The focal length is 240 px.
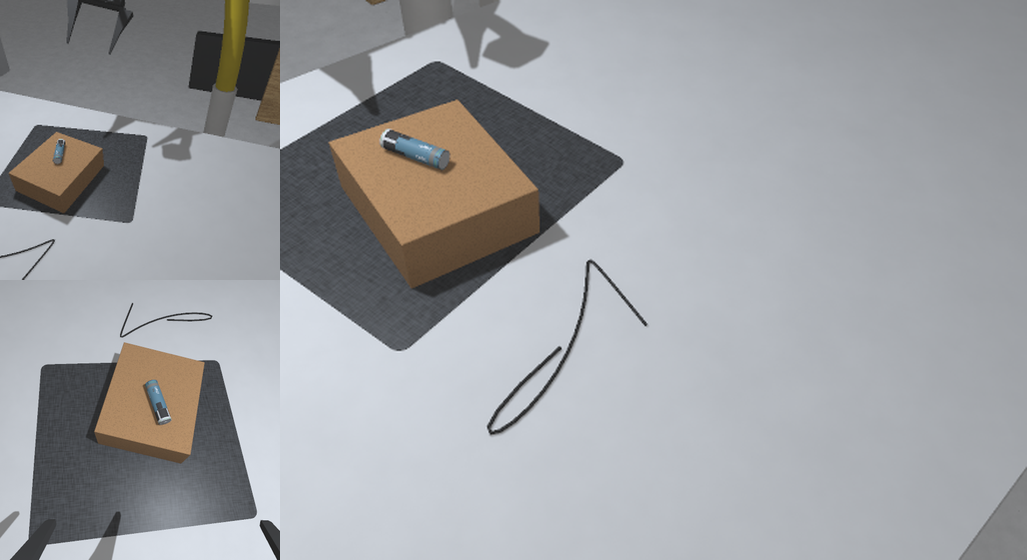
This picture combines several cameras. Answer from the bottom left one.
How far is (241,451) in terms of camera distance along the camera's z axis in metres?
0.426

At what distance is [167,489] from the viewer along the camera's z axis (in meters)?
0.393

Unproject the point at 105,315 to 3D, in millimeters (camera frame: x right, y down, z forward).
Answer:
(-76, -229, 526)

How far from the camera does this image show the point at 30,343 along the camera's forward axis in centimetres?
48.5

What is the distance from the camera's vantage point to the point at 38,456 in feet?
1.314

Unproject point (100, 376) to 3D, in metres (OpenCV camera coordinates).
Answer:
(-0.076, -0.084, 0.466)

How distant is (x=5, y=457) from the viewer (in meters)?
0.397

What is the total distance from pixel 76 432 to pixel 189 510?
0.232 meters

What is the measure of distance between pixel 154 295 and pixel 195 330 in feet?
0.441

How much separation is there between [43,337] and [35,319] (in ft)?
0.163

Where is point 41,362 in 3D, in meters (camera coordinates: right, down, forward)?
(-0.190, -0.111, 0.470)

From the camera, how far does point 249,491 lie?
0.400 m

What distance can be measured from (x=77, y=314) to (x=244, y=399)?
39.8 centimetres

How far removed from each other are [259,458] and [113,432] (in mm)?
271

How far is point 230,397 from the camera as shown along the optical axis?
18.46 inches

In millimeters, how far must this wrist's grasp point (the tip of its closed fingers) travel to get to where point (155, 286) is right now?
588

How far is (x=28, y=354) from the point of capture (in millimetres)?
475

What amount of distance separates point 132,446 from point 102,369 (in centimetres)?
18.0

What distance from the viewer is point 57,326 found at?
0.505 metres
